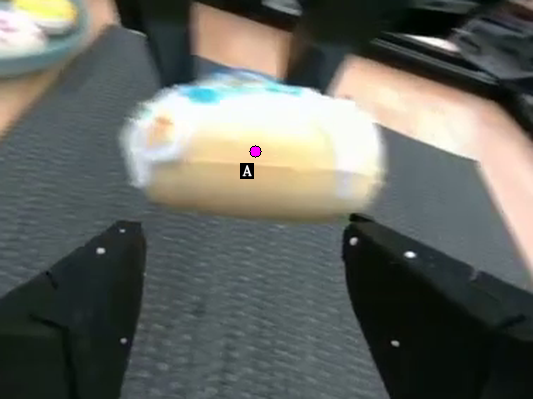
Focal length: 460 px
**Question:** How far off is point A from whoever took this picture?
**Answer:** 9.9cm.

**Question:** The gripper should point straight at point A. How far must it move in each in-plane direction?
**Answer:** 0.2cm right; 2.1cm up.

